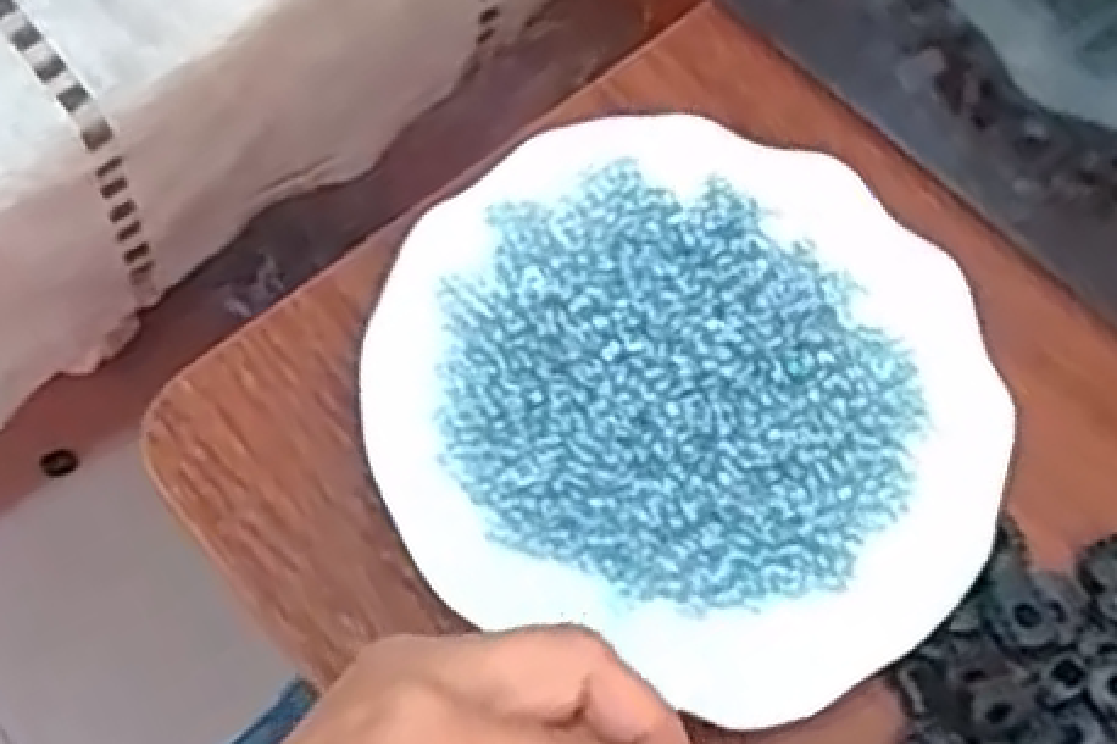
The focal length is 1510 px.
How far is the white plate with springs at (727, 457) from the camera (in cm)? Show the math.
Edges: (358, 412), (1014, 412)
Physical size ≈ 19.8 cm
Size in pixels = 1014 - 358 = 656 px
Depth = focal length * physical size / size in pixels = 1510 * 19.8 / 656 = 45.6 cm
